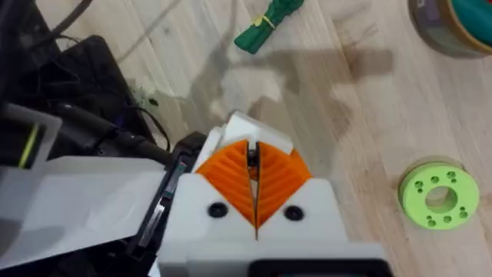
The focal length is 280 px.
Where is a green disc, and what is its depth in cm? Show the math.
Pixel: (441, 214)
Edges: (413, 170), (465, 222)
Size in pixels = sqrt((465 - 413)^2 + (222 - 170)^2) = 74 px
Actual size ≈ 9.2 cm
Distance = focal length * actual size / size in pixels = 280 * 9.2 / 74 = 34.8 cm
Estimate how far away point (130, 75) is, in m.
0.397
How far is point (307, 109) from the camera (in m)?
0.373
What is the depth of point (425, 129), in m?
0.357
